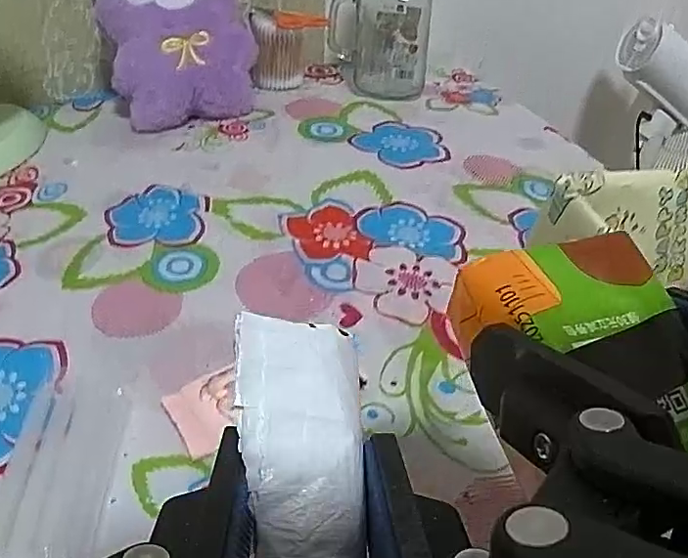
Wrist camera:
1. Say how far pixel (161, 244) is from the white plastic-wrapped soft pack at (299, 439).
29.9 cm
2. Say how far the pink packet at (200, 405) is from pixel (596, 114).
86.3 cm
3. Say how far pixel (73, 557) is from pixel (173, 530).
16.7 cm
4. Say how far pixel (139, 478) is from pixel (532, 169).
39.2 cm
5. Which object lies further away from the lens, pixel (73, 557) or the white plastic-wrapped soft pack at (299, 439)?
Pixel (73, 557)
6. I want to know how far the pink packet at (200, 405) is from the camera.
26.8 cm
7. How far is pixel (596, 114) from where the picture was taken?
90.4 cm
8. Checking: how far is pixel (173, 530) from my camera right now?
8.2 cm
